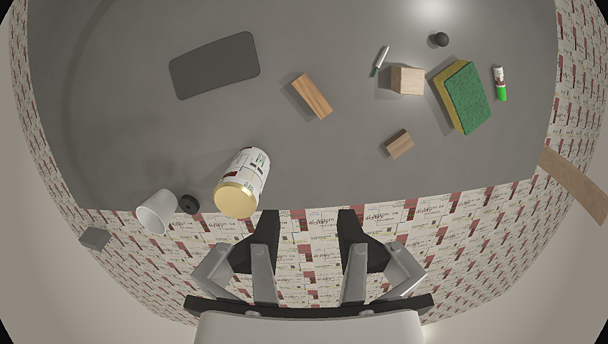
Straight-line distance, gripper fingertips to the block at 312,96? approx. 9.2 inches
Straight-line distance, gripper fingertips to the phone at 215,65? approx. 11.9 inches
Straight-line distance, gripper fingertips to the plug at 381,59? approx. 11.2 inches
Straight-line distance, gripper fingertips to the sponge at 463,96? approx. 13.3 inches
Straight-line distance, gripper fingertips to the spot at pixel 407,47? approx. 12.6 inches
